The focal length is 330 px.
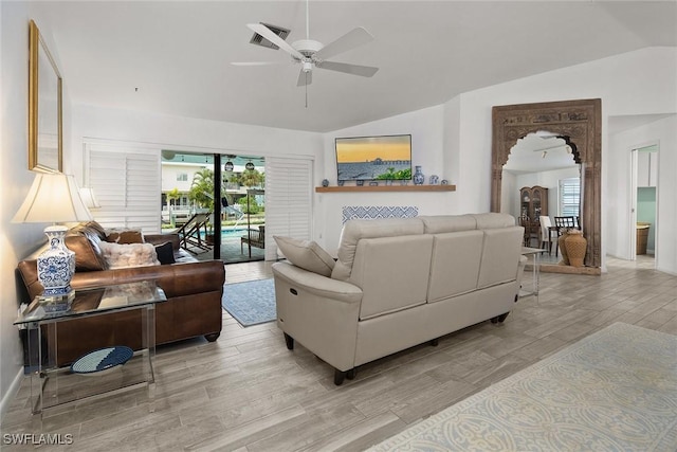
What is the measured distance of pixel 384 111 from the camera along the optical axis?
594 centimetres

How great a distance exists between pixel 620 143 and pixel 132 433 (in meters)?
8.31

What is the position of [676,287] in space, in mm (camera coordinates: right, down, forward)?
(4406, 800, 4246)

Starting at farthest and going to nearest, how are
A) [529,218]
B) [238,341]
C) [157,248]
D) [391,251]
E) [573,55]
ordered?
[529,218]
[573,55]
[157,248]
[238,341]
[391,251]

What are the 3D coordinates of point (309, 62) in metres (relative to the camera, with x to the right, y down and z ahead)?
(-0.23, -1.31, 2.63)

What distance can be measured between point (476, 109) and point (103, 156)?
19.4ft

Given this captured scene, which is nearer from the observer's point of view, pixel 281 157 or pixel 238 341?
pixel 238 341

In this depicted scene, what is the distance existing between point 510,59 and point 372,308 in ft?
14.4

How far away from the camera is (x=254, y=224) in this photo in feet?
21.1

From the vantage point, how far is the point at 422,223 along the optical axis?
2.28 meters

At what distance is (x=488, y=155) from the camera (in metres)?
5.61

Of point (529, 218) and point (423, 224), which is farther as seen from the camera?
point (529, 218)

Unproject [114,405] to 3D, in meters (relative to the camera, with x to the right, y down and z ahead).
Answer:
(-1.24, 1.00, 1.80)

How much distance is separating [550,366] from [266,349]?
2021 mm

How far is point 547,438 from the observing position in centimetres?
154

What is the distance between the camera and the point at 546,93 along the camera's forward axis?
5.22 m

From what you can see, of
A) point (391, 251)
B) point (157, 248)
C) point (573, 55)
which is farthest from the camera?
point (573, 55)

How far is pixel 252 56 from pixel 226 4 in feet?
2.78

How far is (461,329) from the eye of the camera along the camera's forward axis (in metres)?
2.85

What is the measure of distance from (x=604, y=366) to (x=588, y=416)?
0.72 metres

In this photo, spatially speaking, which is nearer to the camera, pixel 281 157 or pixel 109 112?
pixel 109 112

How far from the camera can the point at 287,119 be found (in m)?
5.79

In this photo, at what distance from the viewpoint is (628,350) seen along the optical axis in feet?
8.04
